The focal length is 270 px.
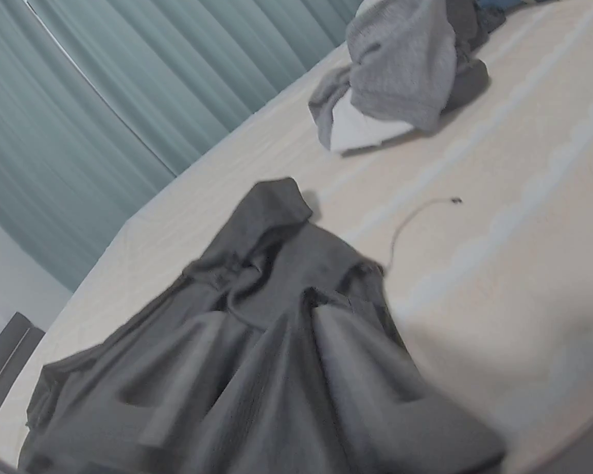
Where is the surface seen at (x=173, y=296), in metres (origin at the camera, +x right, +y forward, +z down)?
(-0.143, 0.301, 0.075)

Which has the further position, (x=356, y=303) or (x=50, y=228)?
(x=50, y=228)

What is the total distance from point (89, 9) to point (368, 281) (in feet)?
5.918

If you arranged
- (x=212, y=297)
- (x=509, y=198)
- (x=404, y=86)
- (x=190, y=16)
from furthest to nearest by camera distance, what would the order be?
1. (x=190, y=16)
2. (x=212, y=297)
3. (x=404, y=86)
4. (x=509, y=198)

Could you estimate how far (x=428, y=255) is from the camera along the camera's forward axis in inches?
6.05

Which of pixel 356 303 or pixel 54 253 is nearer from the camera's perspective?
pixel 356 303

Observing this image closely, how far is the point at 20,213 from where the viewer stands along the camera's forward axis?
1.458 m

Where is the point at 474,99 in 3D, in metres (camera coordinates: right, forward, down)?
(0.172, 0.204, -0.118)

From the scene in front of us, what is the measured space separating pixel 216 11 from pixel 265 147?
3.631 feet

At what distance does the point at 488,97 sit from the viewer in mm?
192

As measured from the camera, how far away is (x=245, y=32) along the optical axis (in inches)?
42.80

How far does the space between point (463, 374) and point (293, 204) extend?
0.579 feet

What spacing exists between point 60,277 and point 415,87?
2.788 meters

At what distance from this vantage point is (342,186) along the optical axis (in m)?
0.256

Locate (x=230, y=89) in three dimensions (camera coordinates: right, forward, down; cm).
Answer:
(-34.9, 124.8, -78.2)

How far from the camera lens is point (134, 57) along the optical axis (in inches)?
41.23

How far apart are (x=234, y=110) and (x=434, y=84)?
4.405 feet

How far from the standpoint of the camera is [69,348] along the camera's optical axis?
0.426m

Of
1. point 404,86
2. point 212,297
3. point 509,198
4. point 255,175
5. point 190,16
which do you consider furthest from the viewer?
point 190,16

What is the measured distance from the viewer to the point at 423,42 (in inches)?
7.07

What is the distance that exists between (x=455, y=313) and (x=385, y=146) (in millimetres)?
181

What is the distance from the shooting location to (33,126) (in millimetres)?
1122

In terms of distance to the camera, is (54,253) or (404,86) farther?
(54,253)
